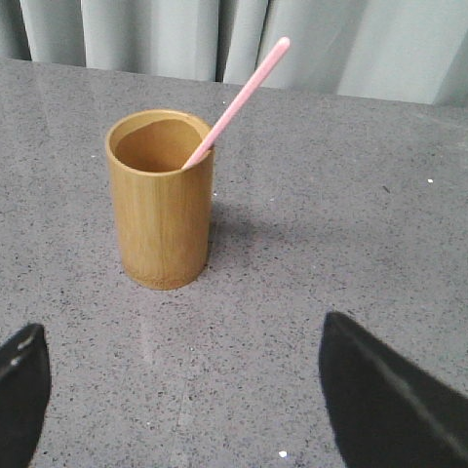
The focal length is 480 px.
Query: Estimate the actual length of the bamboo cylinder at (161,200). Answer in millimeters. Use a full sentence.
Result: Tip to tip, the bamboo cylinder at (161,200) measures about 148 mm.
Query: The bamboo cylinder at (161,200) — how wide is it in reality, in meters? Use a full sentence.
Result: The bamboo cylinder at (161,200) measures 0.074 m across.
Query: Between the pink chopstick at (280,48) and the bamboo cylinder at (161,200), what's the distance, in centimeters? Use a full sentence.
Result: The distance separating the pink chopstick at (280,48) and the bamboo cylinder at (161,200) is roughly 12.4 cm.
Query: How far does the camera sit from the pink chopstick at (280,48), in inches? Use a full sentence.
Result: The pink chopstick at (280,48) sits 10.9 in from the camera.
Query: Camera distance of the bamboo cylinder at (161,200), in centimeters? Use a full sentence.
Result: The camera sees the bamboo cylinder at (161,200) at a depth of 33.3 cm.
